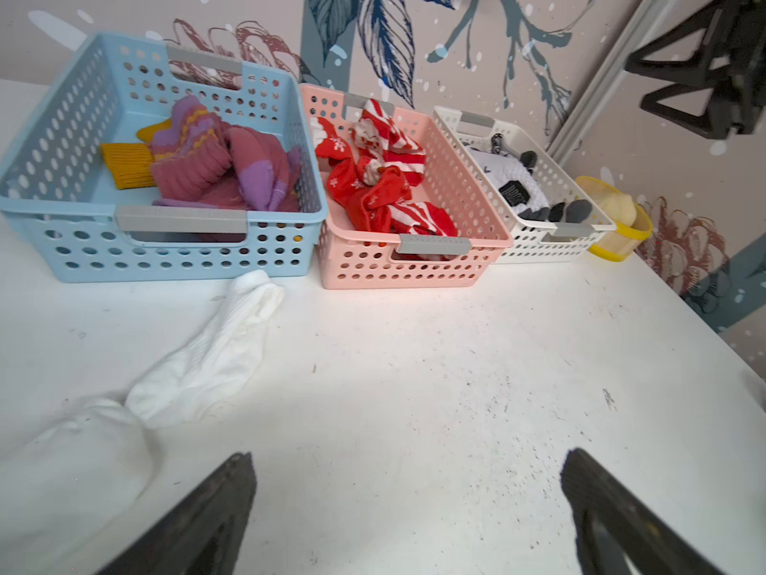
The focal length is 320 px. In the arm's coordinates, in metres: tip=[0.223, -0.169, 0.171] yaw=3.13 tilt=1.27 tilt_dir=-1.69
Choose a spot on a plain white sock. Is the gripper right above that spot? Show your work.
Plain white sock: at (215, 358)
Spot straight below the gripper: (320, 549)
Offset right in the image ≈ -0.098 m
Offset up in the image ≈ 0.099 m
Image right, in the arm's axes = (cos(yaw), sin(yaw)) = (cos(3.13), sin(3.13)) = (-1.000, 0.012)
Image up, in the arm's axes = (-sin(yaw), cos(yaw)) = (-0.012, -1.000)
Move = offset right * image right + offset up * image up = -0.098 * (-1.000, 0.012) + 0.099 * (-0.012, -1.000) = (0.097, -0.100) m
Goal = tip + move = (0.223, -0.169) + (0.097, -0.100) = (0.320, -0.269) m
Distance to move = sqrt(0.097^2 + (-0.100)^2) = 0.139 m
Lined up (within 0.02 m)? 0.139 >= 0.02, so no
